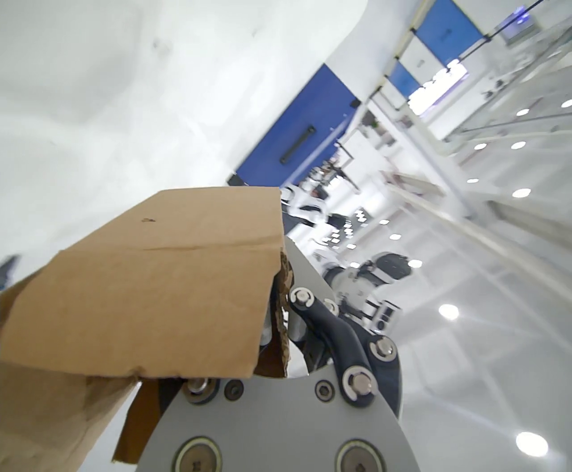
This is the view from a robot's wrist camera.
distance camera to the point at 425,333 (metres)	5.56
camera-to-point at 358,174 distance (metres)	7.18
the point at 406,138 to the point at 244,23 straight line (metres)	6.67
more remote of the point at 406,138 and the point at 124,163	point at 406,138
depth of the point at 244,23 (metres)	0.24
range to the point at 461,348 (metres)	4.76
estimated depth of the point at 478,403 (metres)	3.95
